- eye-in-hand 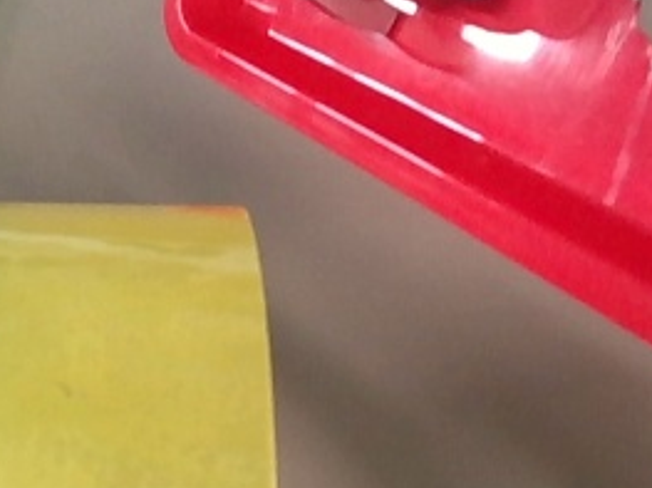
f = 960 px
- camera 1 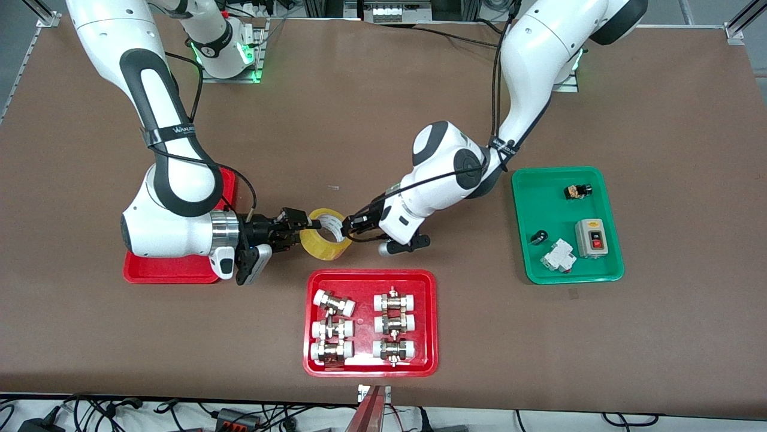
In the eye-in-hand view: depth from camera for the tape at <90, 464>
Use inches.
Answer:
4.9 inches
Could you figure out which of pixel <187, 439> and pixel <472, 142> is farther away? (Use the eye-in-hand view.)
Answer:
pixel <472, 142>
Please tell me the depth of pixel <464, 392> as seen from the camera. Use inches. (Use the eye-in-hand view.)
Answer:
13.6 inches
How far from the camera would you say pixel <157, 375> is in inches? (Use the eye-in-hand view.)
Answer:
5.2 inches
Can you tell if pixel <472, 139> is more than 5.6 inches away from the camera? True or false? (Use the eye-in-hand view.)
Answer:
true
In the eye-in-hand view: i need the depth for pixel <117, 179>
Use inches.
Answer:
19.4 inches
